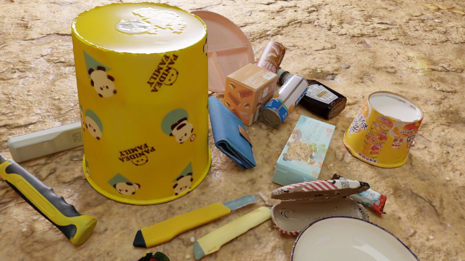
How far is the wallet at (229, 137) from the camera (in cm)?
63.3
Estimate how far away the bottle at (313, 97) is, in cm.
82.7
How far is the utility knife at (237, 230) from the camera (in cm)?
51.0
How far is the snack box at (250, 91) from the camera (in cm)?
73.8
